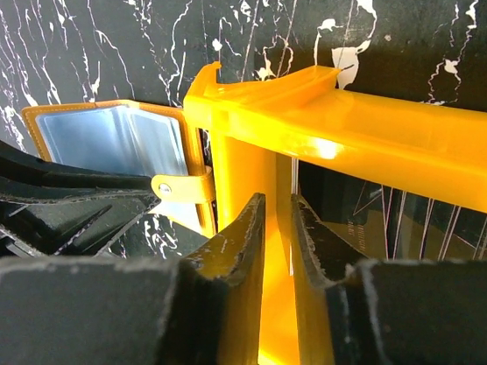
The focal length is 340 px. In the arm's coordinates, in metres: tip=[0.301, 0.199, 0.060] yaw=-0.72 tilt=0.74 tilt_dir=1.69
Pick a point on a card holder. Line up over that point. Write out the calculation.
Card holder: pixel (75, 136)
Spot straight below the gripper: (326, 167)
Error right in the image ≈ -0.204 m
Error up in the image ≈ -0.011 m, after correcting for the viewing angle (in raw pixels, the point is above the landing spot)
Image right, in the arm's axes = (cos(yaw), sin(yaw)) = (cos(-0.72), sin(-0.72)) = (0.752, -0.659)
Image up, in the arm's axes = (-sin(yaw), cos(yaw)) = (0.659, 0.752)
Move = error right × image right + error up × image up = -0.204 × (0.752, -0.659) + (-0.011) × (0.659, 0.752) = (-0.161, 0.126) m
Goal = tip + move = (0.301, 0.199) + (-0.161, 0.126) = (0.140, 0.325) m
Length of the move = √((-0.161)² + 0.126²) = 0.204 m
Already lined up (within 0.02 m)? 0.204 ≥ 0.02, so no
